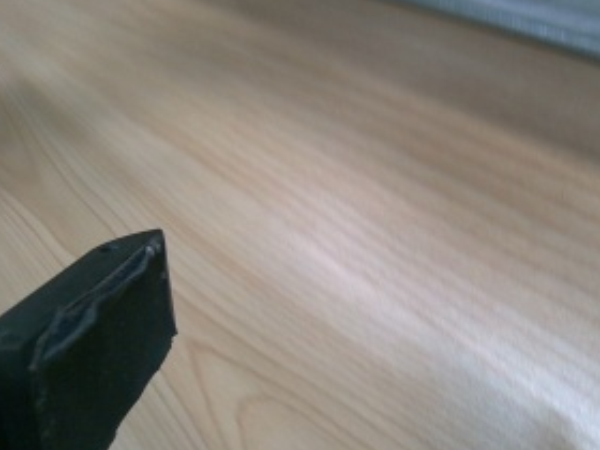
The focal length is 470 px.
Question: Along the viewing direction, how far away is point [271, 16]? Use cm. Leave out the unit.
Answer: 28.9

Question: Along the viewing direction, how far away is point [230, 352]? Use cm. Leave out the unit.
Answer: 16.6

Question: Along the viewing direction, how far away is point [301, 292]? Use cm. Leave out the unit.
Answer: 17.2

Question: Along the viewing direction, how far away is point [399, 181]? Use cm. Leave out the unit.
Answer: 18.8

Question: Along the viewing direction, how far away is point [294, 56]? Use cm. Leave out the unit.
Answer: 25.8

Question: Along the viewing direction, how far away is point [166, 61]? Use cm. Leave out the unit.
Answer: 29.1

